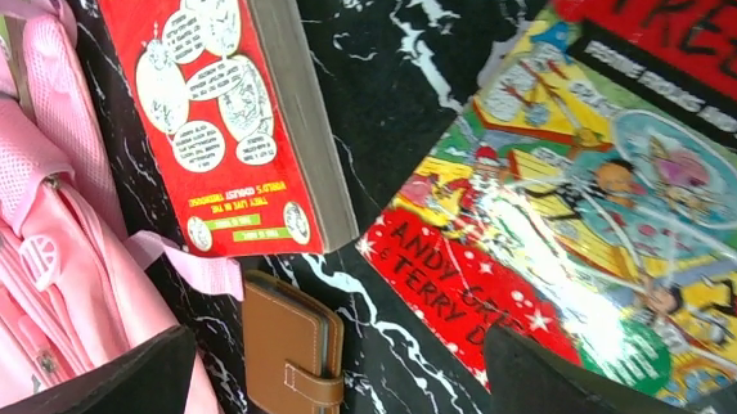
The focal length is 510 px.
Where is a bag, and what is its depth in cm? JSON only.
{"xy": [40, 291], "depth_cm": 36.3}
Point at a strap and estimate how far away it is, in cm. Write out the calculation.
Pixel: (323, 391)
Edge pixels: (284, 377), (342, 396)
Span in the image = √((342 - 284)² + (396 - 377)²) = 61 px
Physical span ≈ 3.9 cm
Depth = focal length · physical span / span in the image = 510 · 3.9 / 61 = 32.6 cm
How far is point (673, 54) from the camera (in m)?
0.147
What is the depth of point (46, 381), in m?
0.376
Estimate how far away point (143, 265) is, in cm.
37.5
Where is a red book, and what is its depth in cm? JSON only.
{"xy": [203, 25], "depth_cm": 24.7}
